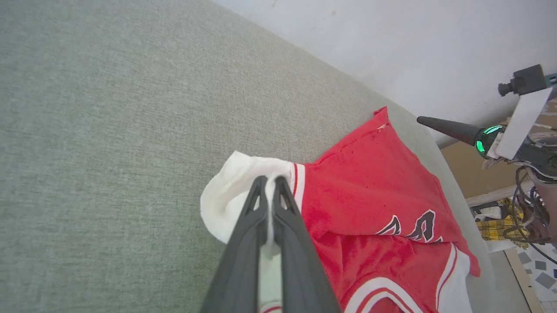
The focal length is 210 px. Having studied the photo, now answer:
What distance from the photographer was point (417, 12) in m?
0.465

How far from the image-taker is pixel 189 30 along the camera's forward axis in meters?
0.220

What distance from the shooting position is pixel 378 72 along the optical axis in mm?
609

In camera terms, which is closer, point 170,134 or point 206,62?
point 170,134

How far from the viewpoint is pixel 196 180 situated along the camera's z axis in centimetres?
15.2

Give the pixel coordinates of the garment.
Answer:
[383,187]

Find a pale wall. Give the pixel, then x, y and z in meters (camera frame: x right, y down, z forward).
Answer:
(413, 43), at (0.350, -0.316, 0.533)

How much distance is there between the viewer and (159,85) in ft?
0.548

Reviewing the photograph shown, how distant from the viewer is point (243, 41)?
269 millimetres

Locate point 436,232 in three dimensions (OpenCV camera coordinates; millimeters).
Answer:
(213, 89, 278)

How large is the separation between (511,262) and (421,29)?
56.86 inches

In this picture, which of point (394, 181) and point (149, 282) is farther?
point (394, 181)

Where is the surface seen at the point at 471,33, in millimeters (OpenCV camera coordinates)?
(498, -340, 513)

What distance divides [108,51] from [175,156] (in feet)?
0.326

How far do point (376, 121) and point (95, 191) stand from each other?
36.1 cm

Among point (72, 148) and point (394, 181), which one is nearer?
point (72, 148)

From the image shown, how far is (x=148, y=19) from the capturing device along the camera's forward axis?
196 mm

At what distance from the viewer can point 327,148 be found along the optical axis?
251 mm

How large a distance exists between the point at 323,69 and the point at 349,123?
127mm
